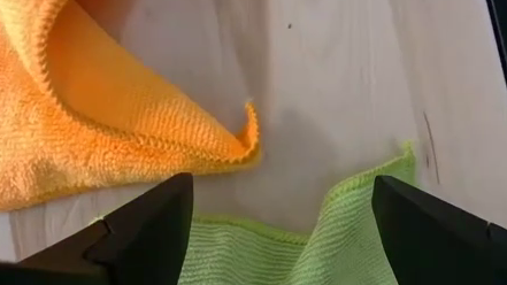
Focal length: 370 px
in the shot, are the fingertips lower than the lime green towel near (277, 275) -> no
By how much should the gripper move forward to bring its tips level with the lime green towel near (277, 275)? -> approx. 2.5 centimeters
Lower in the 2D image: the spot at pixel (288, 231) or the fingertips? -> the spot at pixel (288, 231)
